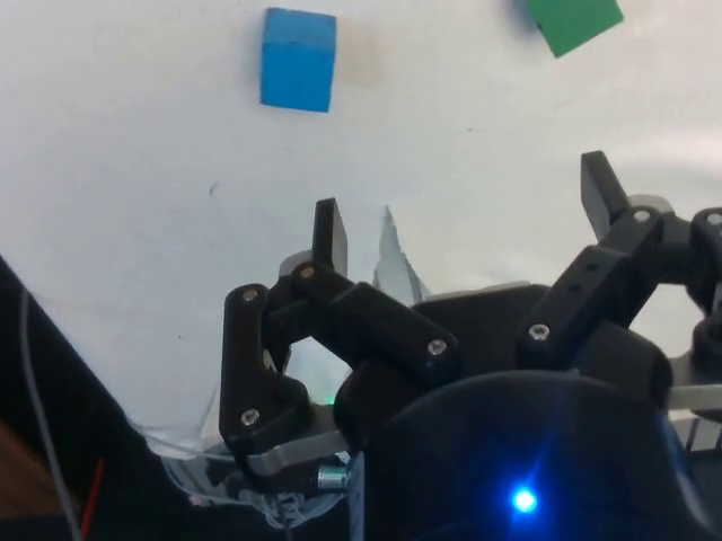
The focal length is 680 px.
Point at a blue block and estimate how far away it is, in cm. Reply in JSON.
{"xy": [299, 38], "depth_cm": 46.3}
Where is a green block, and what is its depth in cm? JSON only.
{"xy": [570, 23], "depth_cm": 45.0}
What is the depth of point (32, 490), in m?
1.044
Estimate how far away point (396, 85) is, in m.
0.535
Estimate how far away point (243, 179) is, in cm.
59.7
